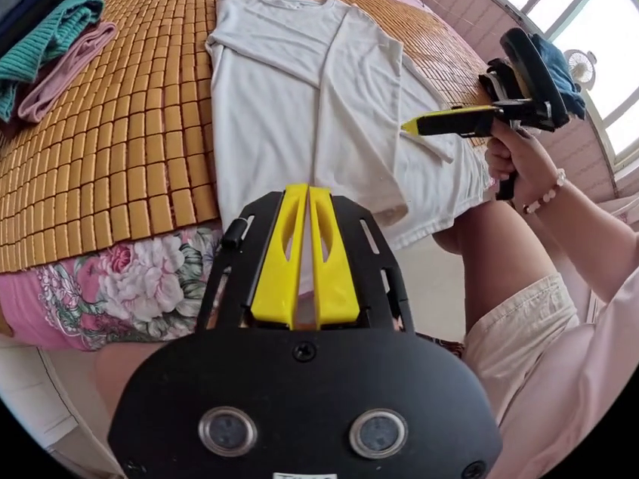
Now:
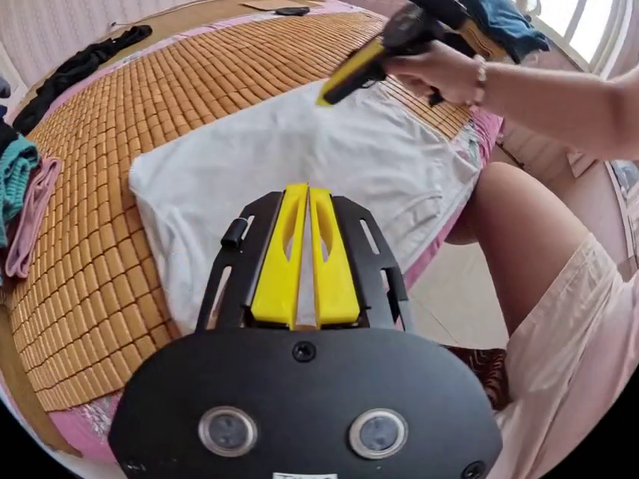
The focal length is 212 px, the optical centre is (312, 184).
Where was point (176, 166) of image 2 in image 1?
[242, 64]
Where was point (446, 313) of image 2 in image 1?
hidden
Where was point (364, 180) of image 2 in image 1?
[397, 137]
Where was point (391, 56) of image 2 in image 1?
moved
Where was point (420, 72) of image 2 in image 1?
moved
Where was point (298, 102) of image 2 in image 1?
[360, 59]
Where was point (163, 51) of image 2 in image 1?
out of view
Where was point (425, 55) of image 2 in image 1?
moved
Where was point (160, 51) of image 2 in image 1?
out of view
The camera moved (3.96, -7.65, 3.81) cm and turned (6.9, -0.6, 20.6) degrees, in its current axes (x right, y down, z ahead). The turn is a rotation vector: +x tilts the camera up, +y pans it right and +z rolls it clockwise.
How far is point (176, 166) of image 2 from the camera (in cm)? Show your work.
In image 1: (242, 64)
Lens distortion: too large to triangulate
Estimated depth ≈ 27.6 cm
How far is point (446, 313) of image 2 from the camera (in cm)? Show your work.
In image 1: hidden, so can't triangulate
Estimated depth ≈ 73.0 cm
